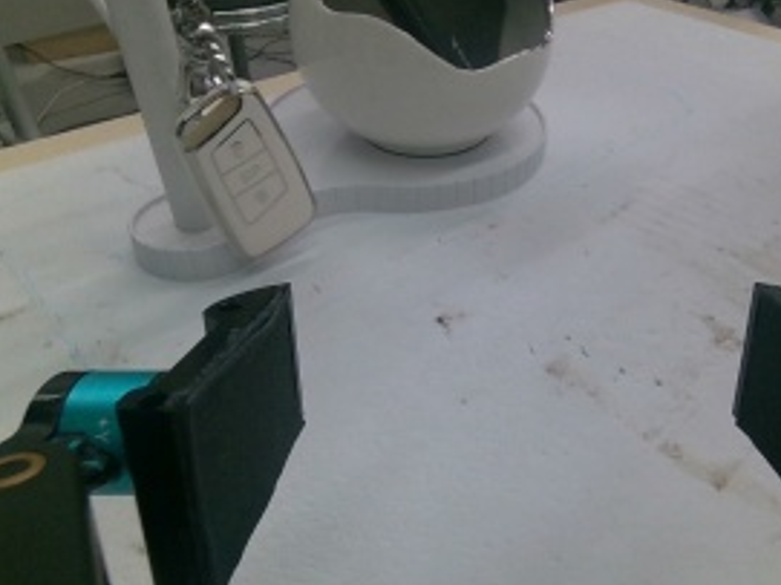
Prompt: Where should a robot be, right or left of the white key fob, to pull it away from the side edge of the picture it's nearest?
Response: Right.

Prompt: Is the white key fob closest to the right or left edge of the photo?
Response: Left.

